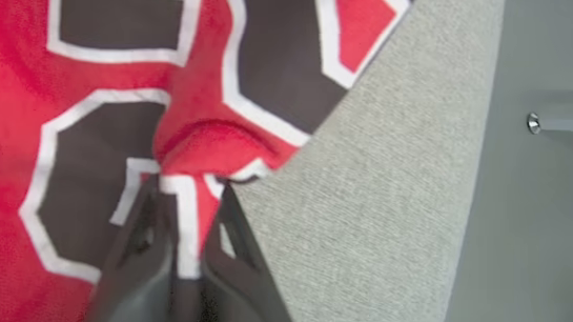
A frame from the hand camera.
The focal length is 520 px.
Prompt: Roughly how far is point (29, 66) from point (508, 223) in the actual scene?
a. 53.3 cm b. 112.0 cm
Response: b

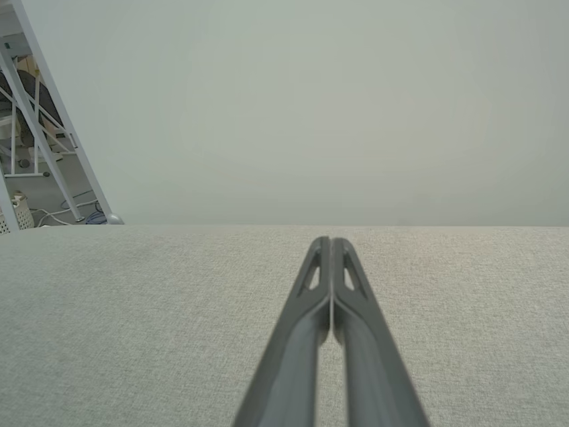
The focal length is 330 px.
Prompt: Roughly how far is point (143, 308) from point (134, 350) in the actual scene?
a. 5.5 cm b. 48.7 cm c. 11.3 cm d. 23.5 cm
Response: a

